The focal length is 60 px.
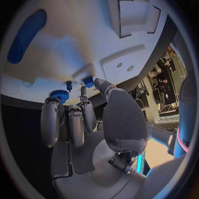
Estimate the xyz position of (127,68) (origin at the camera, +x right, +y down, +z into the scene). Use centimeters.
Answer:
(8.6, -7.2, 14.1)

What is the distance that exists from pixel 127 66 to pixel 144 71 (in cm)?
17.8

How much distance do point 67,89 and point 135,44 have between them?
173 millimetres

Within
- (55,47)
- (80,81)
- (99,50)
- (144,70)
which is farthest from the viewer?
(144,70)

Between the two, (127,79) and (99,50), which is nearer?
(99,50)

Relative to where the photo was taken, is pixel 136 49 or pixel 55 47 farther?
pixel 136 49

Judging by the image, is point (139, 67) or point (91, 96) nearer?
point (139, 67)

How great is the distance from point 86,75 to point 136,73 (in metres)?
0.21

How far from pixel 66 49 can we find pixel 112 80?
0.16 meters

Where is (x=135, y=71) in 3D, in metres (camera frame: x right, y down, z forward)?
(0.146, -0.085, 0.181)

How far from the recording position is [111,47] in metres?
0.08

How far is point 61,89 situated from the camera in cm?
13.5

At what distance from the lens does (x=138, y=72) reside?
0.637ft

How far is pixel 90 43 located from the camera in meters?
0.07

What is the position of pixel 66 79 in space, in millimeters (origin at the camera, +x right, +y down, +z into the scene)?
(-74, -36, 116)

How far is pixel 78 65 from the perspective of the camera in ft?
0.32

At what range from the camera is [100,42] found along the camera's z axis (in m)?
0.07

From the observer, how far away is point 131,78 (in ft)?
0.80

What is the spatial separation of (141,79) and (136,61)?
26.4 centimetres

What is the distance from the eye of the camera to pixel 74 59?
82 millimetres

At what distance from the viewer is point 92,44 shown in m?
0.07

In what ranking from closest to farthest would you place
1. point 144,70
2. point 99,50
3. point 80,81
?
1. point 99,50
2. point 80,81
3. point 144,70

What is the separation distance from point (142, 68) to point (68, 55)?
247mm
